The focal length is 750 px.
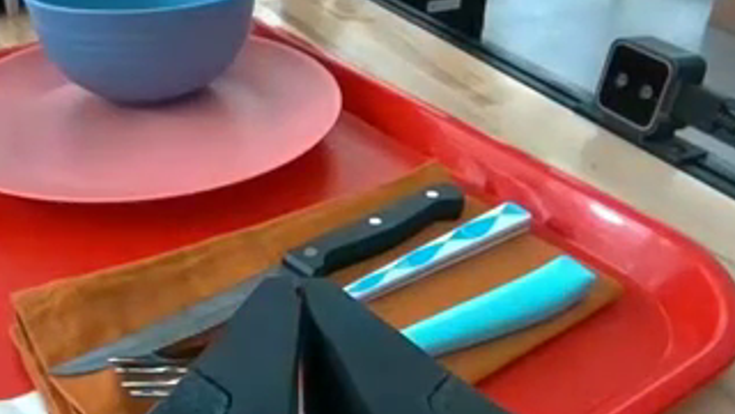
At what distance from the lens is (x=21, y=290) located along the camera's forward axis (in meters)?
0.28

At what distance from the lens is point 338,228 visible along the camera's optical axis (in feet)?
1.16

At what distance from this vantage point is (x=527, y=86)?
0.53 meters

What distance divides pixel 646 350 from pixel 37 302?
0.24m

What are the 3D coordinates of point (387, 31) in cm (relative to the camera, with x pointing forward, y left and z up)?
(61.7, -1.3, 14.4)

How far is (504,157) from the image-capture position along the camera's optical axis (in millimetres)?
412

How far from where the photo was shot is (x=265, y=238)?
1.119ft

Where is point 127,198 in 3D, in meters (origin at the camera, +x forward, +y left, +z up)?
(0.349, 0.117, 0.004)

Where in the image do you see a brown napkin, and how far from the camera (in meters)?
(97, 320), 0.283 meters

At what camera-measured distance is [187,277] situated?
0.31 metres

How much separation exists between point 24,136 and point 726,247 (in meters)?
0.37

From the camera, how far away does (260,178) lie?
406 millimetres

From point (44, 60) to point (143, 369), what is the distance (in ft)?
1.01

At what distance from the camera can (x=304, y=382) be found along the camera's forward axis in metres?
0.09

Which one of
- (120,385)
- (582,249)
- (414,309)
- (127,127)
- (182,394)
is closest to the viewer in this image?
(182,394)

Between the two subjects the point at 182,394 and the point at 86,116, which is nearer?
the point at 182,394

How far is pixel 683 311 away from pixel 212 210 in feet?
0.70

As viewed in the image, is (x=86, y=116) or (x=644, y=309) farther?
(x=86, y=116)
